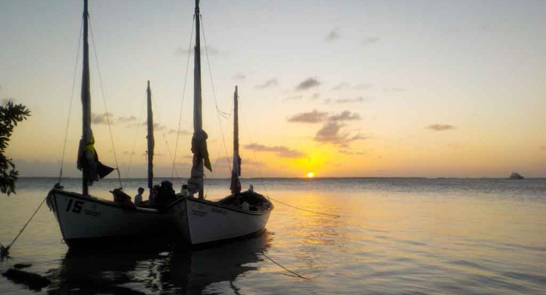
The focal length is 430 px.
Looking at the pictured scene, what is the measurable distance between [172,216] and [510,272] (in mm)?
13860

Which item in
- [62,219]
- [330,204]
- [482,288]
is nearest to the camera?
[482,288]

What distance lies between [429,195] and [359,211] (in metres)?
32.6

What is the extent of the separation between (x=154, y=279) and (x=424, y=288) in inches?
325

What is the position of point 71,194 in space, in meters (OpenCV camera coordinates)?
(-8.11, 1.88, 17.19)

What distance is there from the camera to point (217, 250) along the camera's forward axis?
18.4 meters

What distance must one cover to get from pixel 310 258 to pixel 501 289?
6.98 meters

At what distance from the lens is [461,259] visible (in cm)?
1689

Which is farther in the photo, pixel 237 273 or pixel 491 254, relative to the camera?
pixel 491 254

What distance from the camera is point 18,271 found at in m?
13.7

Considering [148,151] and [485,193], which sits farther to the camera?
[485,193]

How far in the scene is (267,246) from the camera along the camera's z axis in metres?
20.3

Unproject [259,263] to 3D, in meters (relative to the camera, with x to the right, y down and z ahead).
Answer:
(-0.50, 4.43, 16.38)

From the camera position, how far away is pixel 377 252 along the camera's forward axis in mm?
18359

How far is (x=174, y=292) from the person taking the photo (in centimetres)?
1203

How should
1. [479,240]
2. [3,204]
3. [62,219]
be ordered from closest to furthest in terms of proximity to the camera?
[62,219], [479,240], [3,204]

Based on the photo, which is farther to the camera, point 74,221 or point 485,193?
point 485,193

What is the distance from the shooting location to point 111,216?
61.1ft

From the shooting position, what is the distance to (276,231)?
26.1 m

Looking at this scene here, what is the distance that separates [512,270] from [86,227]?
16.5m

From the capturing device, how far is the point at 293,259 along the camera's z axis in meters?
17.0

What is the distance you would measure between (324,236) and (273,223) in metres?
7.53

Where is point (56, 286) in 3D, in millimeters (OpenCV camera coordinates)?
(-6307, 4042, 12469)
